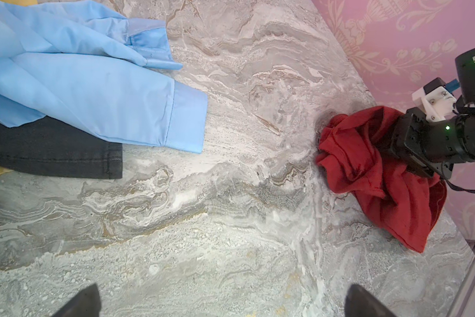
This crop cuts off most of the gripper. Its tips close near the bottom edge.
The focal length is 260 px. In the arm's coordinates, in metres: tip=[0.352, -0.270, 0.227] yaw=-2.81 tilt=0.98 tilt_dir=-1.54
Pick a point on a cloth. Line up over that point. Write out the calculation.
Cloth: pixel (400, 200)
Where the gripper would land: (134, 292)
Gap right in the picture ≈ 0.383 m
Gap up in the picture ≈ 0.117 m
Picture right, in the arm's axes = (cos(yaw), sin(yaw)) = (cos(-2.81), sin(-2.81)) = (-0.946, -0.326)
Picture up, in the arm's axes = (-sin(yaw), cos(yaw)) = (0.326, -0.946)
Move = gap right × picture right + gap up × picture up = 0.383 × (-0.946, -0.326) + 0.117 × (0.326, -0.946) = (-0.324, -0.236) m
Goal = tip + move = (0.352, -0.270) + (-0.324, -0.236) = (0.028, -0.506) m
Length of the move = √((-0.324)² + (-0.236)²) = 0.401 m
Lined up to begin with (within 0.02 m)? 0.401 ≥ 0.02, so no
